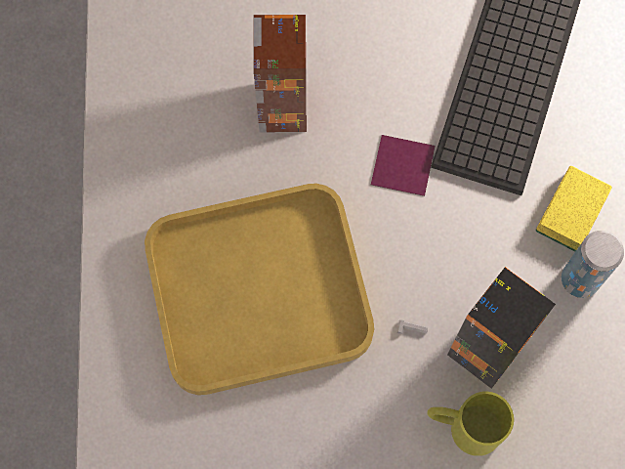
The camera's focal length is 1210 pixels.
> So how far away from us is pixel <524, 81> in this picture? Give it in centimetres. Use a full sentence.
From the viewpoint of this photo, pixel <524, 81> is 170 cm away.
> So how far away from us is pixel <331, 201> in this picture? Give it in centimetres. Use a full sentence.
From the viewpoint of this photo, pixel <331, 201> is 165 cm away.
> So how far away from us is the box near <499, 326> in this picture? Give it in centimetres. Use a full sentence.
From the viewpoint of this photo, the box near <499, 326> is 138 cm away.
